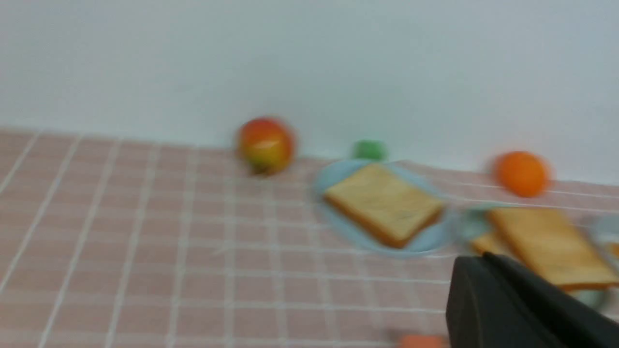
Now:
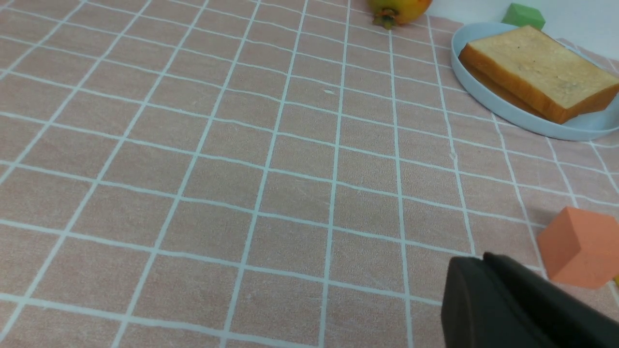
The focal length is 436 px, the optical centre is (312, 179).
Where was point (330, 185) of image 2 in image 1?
[224, 347]
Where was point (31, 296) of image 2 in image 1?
out of view
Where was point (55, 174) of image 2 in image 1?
out of view
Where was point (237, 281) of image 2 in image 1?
out of view
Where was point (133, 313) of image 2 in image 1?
out of view
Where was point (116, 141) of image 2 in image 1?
out of view
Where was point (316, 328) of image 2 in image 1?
out of view
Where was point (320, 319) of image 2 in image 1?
out of view
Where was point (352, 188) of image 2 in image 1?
[243, 346]
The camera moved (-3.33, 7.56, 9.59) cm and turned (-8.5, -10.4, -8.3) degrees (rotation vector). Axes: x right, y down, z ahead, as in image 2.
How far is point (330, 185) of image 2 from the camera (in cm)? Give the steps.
Match in image 1: (224, 347)
Lens distortion: small
With the camera's turn undone = (224, 347) rotated by (8.5, 10.4, 8.3) degrees = (289, 266)
Parallax in y = 266 − 185 = 81 px
Pixels from centre = 266 − 179 = 87 px
Depth = (focal length × move down − pixels from centre × move ahead) ÷ parallax = (436 × 7.56 − 87 × 9.59) ÷ 81 = (3296.16 − 834.33) ÷ 81 = 2461.83 ÷ 81 = 30.4 cm
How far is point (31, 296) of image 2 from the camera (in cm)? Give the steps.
Match in image 1: out of view, so can't triangulate
Estimated depth ≈ 21.1 cm
